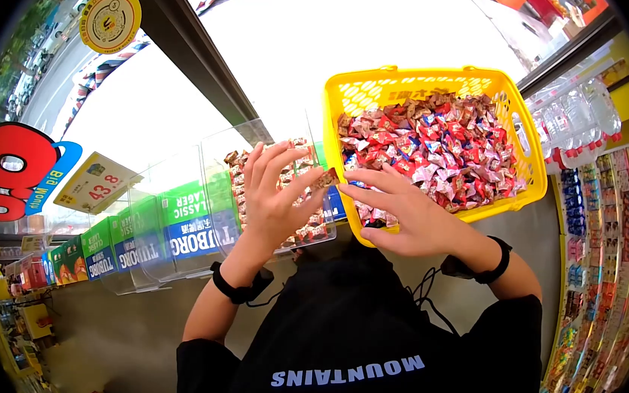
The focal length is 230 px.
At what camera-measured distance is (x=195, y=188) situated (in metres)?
0.626

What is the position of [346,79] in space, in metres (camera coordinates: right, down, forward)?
(0.057, -0.212, 0.378)

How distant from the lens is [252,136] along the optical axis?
0.604 m

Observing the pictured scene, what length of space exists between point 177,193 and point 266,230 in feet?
1.623

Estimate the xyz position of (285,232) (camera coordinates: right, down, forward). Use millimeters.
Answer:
(-39, 48, 305)

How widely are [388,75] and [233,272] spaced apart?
431 millimetres

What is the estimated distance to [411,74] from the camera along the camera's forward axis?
373 mm

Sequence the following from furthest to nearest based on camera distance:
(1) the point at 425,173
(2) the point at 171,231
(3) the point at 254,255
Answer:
1. (2) the point at 171,231
2. (1) the point at 425,173
3. (3) the point at 254,255

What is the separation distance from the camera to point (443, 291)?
1924mm

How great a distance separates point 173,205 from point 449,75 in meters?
0.804

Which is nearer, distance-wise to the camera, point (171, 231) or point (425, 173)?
point (425, 173)

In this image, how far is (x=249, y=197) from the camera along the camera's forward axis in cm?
29.4

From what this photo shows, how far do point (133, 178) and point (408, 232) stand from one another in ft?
2.238

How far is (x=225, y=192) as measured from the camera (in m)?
0.590

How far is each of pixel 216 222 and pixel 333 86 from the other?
45.9cm

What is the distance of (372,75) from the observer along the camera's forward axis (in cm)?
37.2

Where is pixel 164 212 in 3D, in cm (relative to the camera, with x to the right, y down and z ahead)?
(-47.3, 4.5, 61.5)

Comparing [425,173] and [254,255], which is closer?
[254,255]

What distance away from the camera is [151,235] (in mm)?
614

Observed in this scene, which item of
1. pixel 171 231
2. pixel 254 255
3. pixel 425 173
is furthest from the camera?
pixel 171 231

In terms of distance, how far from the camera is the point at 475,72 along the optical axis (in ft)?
1.173

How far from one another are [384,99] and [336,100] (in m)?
0.117
